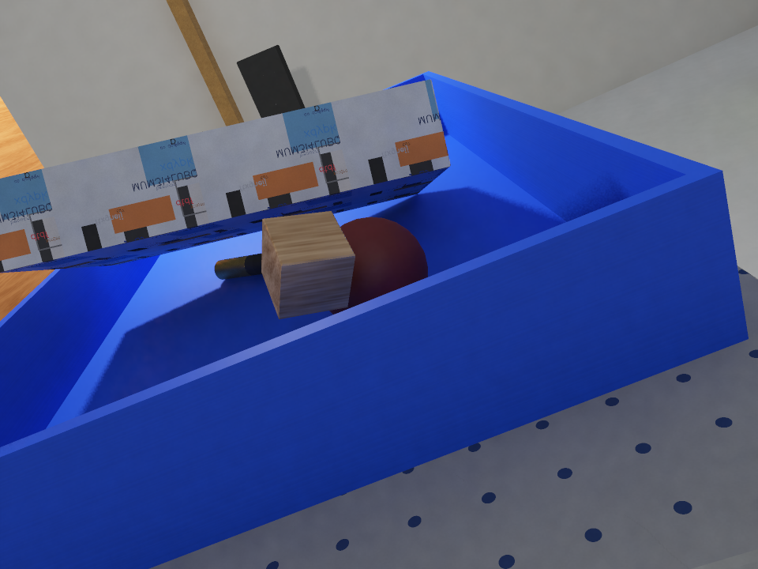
Find the distance between the block near (x=306, y=263) and the camera.
[A] 47.8 centimeters
[B] 29.1 centimeters

B

What's the distance from my viewpoint to the battery near (x=238, y=266)?
[A] 55.0 centimeters
[B] 30.7 centimeters

A

The surface at (x=722, y=276) and the box near (x=223, y=182): which one is nearer to the camera?
[A] the box near (x=223, y=182)
[B] the surface at (x=722, y=276)

B

How far is the surface at (x=58, y=180) from where the picture was taken?
[A] 314.9 centimeters
[B] 155.8 centimeters
[C] 77.1 centimeters
[D] 38.1 centimeters

D

Range to the surface at (x=139, y=115)?
[A] 543.8 centimeters
[B] 322.5 centimeters
[C] 113.5 centimeters
[D] 191.3 centimeters

B

